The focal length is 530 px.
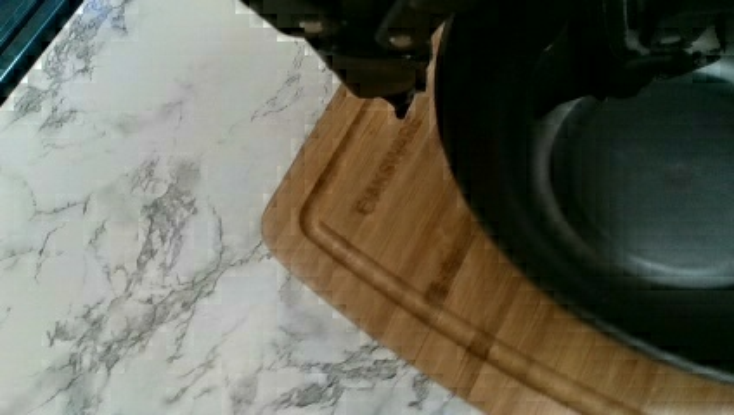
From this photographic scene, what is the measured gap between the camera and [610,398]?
0.584ft

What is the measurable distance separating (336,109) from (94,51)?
0.172m

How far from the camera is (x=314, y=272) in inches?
8.40

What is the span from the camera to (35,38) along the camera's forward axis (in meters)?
0.331

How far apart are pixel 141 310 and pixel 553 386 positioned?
17.9 cm

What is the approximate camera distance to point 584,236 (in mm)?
200

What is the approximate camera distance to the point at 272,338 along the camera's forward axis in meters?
0.227

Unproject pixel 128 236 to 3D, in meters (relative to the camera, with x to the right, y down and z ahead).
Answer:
(-0.120, 0.017, 0.261)

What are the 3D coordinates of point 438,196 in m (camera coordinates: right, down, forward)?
(0.026, -0.002, 0.216)

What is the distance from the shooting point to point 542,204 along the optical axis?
20.5 cm

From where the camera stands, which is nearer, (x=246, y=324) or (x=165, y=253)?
(x=246, y=324)

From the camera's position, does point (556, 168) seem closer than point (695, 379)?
No

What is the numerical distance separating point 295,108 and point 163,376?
138mm

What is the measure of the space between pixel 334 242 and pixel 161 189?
10.6 cm

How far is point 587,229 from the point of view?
20.1 cm

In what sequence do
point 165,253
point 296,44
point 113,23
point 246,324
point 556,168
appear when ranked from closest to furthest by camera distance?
point 556,168
point 246,324
point 165,253
point 296,44
point 113,23

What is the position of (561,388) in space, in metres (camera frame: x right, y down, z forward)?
(0.063, 0.063, 0.182)

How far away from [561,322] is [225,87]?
7.96 inches

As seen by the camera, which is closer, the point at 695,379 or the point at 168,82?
the point at 695,379

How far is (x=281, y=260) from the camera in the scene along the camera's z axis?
8.58 inches

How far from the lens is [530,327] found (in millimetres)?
191

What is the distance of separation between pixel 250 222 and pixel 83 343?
0.304 ft

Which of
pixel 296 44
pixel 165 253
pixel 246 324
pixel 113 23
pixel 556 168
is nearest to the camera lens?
pixel 556 168
